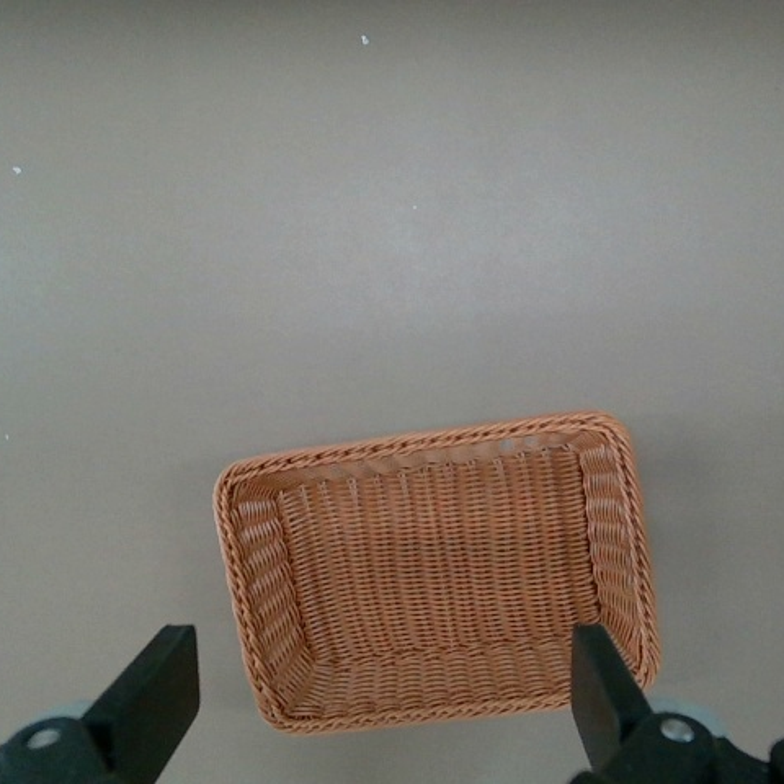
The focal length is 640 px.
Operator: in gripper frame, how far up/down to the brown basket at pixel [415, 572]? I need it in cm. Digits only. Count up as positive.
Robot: -13.0
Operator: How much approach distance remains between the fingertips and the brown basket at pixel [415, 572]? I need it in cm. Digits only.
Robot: 39.8
